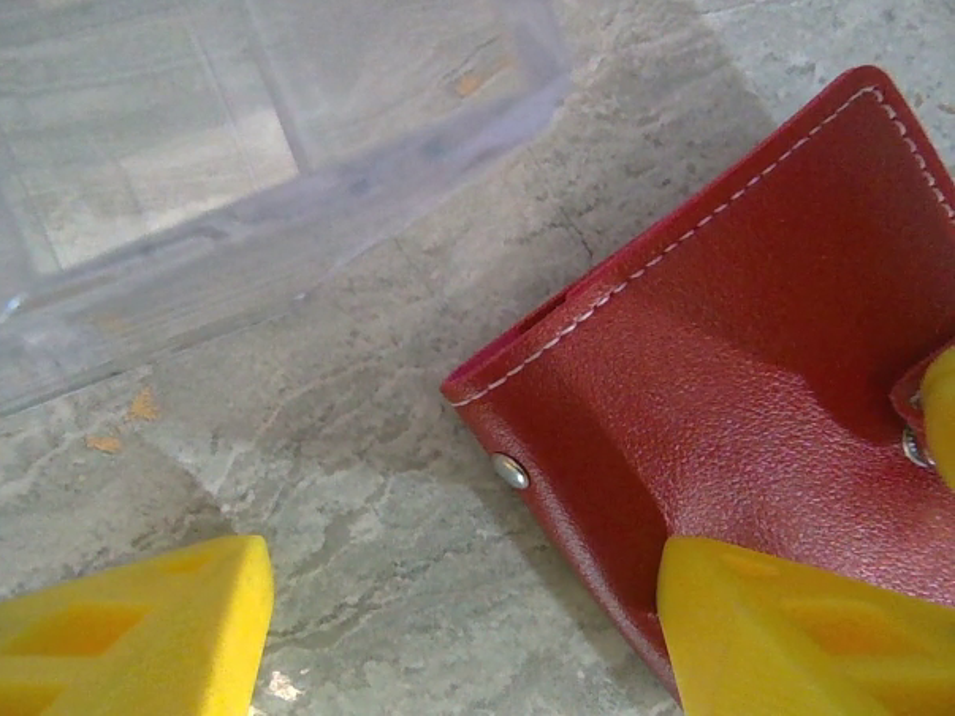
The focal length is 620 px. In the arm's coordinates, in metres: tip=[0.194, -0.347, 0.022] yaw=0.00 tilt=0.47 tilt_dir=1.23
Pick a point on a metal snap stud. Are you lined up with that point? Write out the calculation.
Metal snap stud: pixel (510, 469)
Spot straight below the gripper: (456, 552)
Gap right in the image: about 0.007 m
Gap up in the image: about 0.016 m
Image right, in the arm's axes = (cos(yaw), sin(yaw)) = (cos(0.00), sin(0.00)) = (1.000, 0.000)
Image up, in the arm's axes = (-sin(yaw), cos(yaw)) = (0.000, 1.000)
Move = gap right * image right + gap up * image up = 0.007 * (1.000, 0.000) + 0.016 * (0.000, 1.000) = (0.007, 0.016) m
Goal = tip + move = (0.194, -0.347) + (0.007, 0.016) = (0.201, -0.331) m
Distance to move = sqrt(0.007^2 + 0.016^2) = 0.017 m
Lined up (within 0.02 m)? 0.017 < 0.02, so yes
